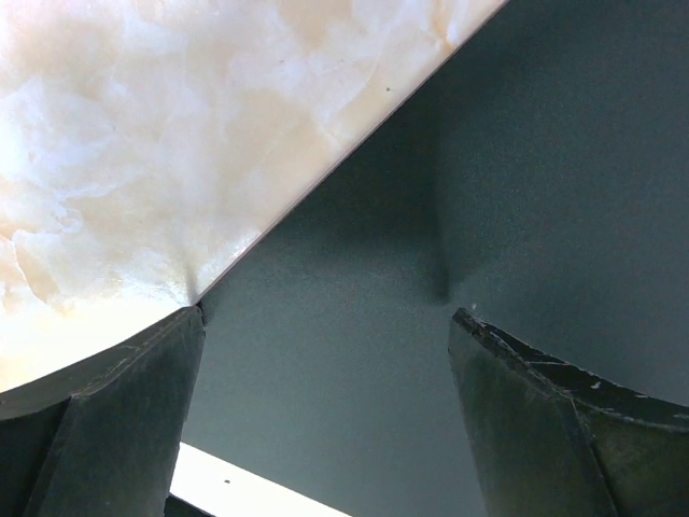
### Need depth of the spot at pixel <589, 333> from the camera. (in centimeters)
17.9 cm

### Am I right that the spot at pixel <592, 333> is closer to the camera than the spot at pixel <295, 256>, or not?
nope

### Which one is farther, camera-wise: the spot at pixel <420, 170> or the spot at pixel <315, 471>?
the spot at pixel <315, 471>

### How far from the camera would you say the spot at pixel <539, 140> is? (in centimeters)
13.1 cm

